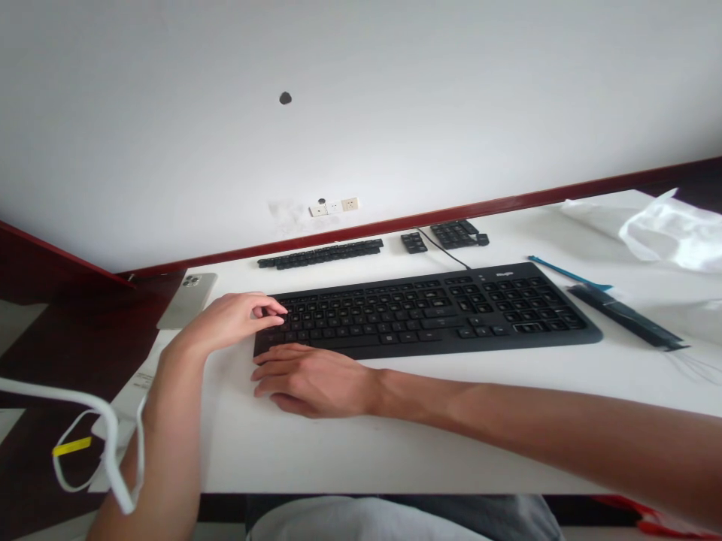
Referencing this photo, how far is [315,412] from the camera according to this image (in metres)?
0.253

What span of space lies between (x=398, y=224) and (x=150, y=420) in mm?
1367

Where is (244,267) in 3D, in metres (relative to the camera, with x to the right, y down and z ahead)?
(-0.251, -0.008, 0.464)

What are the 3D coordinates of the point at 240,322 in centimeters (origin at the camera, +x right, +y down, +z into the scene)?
(-15.1, 8.6, 26.8)

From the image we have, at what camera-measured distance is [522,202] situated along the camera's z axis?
4.528ft

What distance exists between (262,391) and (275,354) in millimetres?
56

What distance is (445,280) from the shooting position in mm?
387

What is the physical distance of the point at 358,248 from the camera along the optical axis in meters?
0.466

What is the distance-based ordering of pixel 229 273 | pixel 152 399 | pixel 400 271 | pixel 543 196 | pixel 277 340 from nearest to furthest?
pixel 152 399 → pixel 277 340 → pixel 400 271 → pixel 229 273 → pixel 543 196

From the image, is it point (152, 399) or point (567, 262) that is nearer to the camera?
point (152, 399)

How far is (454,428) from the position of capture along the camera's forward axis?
23.8 cm

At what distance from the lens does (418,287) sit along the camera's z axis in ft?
1.253

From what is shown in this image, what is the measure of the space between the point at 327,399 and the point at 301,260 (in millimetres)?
308

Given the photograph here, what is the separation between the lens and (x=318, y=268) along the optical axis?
17.27 inches

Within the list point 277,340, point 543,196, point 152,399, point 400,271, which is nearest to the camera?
point 152,399

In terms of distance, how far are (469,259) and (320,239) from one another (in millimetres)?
1021

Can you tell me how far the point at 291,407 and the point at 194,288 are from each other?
0.354m

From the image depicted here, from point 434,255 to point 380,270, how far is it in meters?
0.098

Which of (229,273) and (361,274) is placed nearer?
(361,274)

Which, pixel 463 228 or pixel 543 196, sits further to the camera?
pixel 543 196

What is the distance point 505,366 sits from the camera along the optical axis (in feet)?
0.939

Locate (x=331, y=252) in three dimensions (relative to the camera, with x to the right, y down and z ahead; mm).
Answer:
(-60, -46, 463)

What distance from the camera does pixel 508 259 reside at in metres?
0.423
